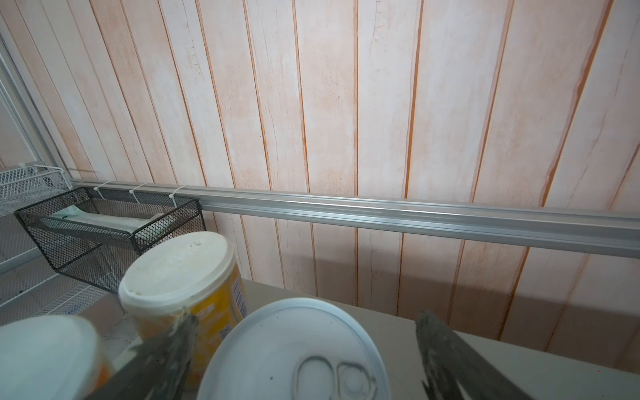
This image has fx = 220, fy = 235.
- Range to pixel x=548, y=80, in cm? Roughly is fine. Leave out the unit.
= 21
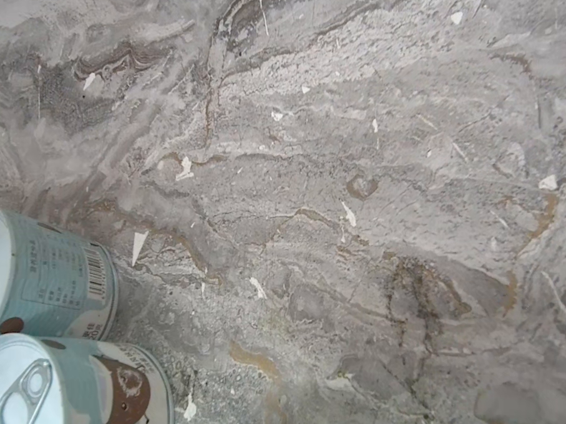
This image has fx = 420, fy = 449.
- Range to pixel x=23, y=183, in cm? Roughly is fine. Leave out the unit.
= 30
